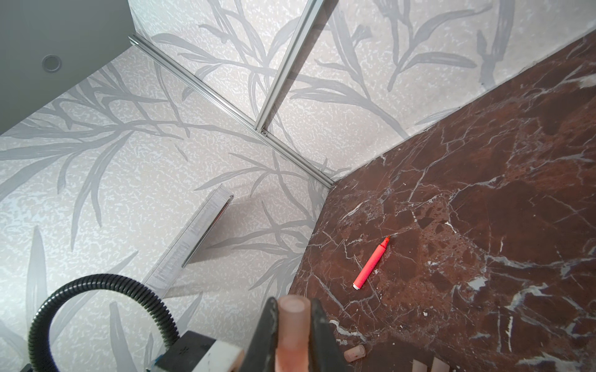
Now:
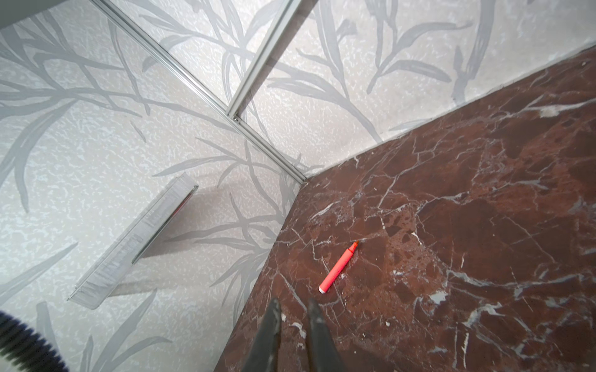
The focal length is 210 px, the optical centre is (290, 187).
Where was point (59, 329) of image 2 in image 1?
[126, 326]
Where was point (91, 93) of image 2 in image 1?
[144, 124]
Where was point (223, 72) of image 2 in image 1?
[250, 91]
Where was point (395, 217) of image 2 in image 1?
[426, 209]
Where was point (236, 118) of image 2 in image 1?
[263, 131]
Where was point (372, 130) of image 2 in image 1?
[398, 127]
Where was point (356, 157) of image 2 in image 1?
[382, 155]
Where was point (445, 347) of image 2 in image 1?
[488, 332]
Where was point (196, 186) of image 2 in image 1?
[231, 196]
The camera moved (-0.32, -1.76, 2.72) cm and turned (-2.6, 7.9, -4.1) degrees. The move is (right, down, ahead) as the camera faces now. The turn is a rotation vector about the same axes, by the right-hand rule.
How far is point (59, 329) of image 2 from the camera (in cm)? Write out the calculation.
In image 1: (126, 326)
Lens distortion: small, but non-square pixels can throw off triangulation
Depth: about 49.9 cm
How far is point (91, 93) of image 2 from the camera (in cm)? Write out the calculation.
In image 1: (144, 124)
Lens distortion: small
Corrected for the turn = (144, 124) rotated by (2.6, -7.9, 4.1) degrees = (99, 92)
Shift in x = 99 - 91 = 8 px, too small to triangulate
Depth: about 62.4 cm
